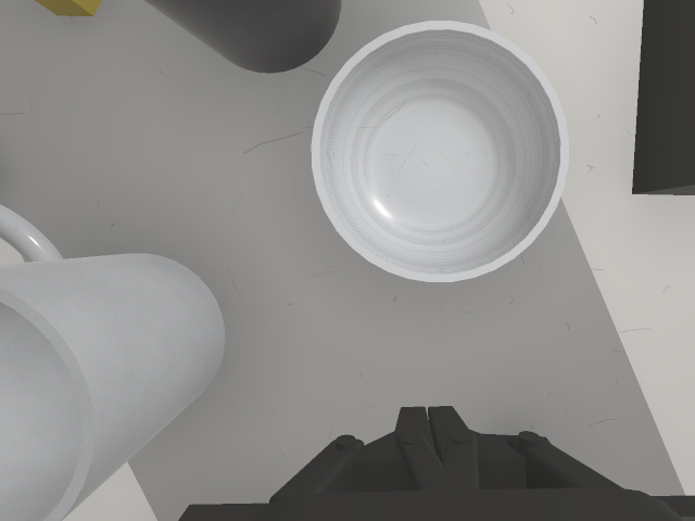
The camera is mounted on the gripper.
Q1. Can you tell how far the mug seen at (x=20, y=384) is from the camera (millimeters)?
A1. ~168 mm

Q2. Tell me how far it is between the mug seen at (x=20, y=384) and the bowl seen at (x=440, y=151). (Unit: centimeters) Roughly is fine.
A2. ~18 cm

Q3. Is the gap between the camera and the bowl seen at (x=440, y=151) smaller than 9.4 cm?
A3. No

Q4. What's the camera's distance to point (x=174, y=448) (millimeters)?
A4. ~194 mm

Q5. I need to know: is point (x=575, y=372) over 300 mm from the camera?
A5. No

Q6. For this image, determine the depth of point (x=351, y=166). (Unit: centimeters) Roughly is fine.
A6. ~17 cm

